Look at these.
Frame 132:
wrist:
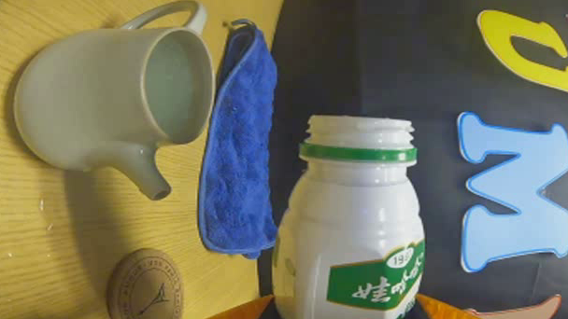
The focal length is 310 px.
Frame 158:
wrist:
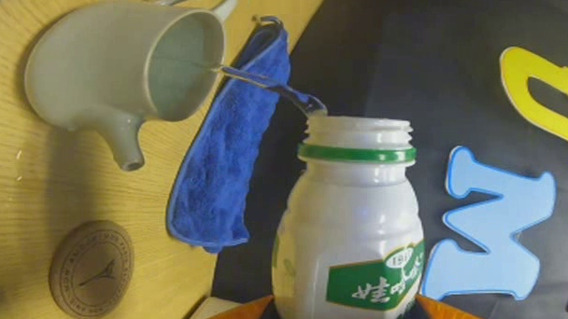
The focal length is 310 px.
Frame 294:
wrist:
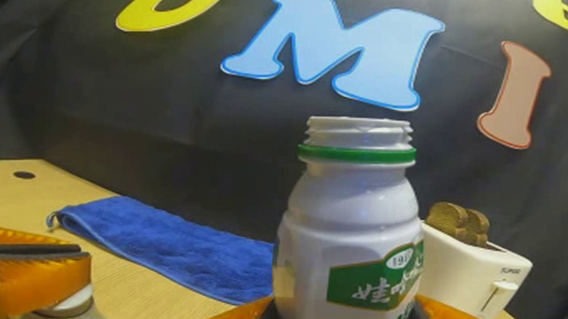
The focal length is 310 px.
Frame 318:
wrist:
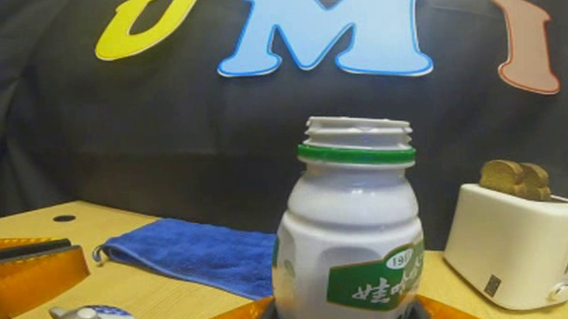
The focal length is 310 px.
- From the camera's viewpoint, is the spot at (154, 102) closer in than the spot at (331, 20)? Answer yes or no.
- No.
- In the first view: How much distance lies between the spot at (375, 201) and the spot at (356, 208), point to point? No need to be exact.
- 7 mm.
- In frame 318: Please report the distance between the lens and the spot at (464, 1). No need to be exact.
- 455 mm.
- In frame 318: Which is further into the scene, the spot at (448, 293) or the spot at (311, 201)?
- The spot at (448, 293).
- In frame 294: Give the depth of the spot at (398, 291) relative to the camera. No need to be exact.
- 95 mm.
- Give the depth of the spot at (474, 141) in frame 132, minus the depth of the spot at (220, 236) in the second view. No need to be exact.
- 113 mm.
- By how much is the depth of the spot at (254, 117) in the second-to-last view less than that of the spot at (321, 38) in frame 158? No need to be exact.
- 95 mm.
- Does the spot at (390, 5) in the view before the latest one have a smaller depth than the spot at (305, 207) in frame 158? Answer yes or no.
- No.
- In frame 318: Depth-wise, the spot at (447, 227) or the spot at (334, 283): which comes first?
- The spot at (334, 283).
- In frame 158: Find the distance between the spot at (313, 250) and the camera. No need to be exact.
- 97 mm.
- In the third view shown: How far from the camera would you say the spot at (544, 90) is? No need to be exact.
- 500 mm.
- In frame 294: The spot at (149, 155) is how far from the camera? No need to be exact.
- 627 mm.
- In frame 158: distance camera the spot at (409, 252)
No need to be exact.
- 97 mm.
